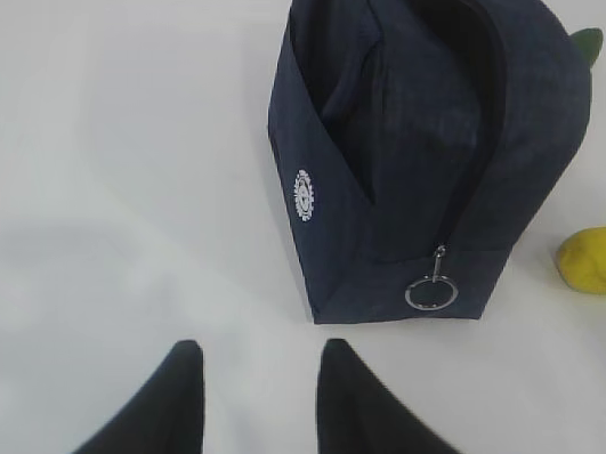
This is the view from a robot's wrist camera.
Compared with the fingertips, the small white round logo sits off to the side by 30mm to the right.
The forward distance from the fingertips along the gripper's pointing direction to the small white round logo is 245mm.
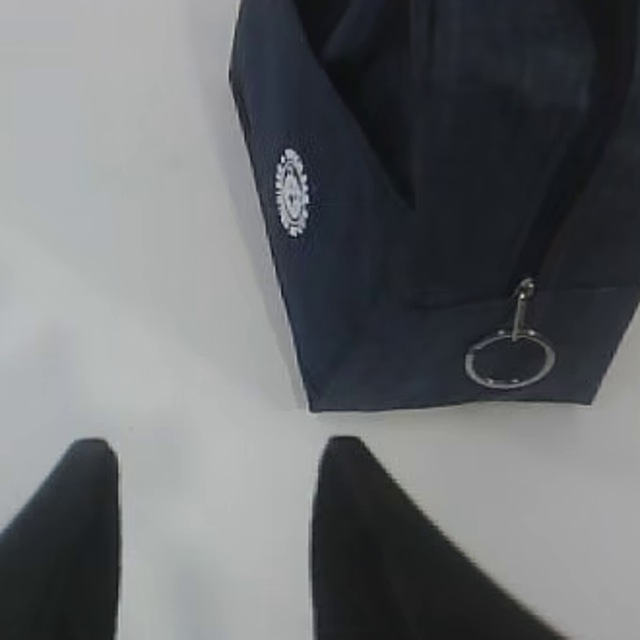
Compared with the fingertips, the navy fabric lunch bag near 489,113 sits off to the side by 77mm to the right.
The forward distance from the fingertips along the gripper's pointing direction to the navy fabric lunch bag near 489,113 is 159mm.
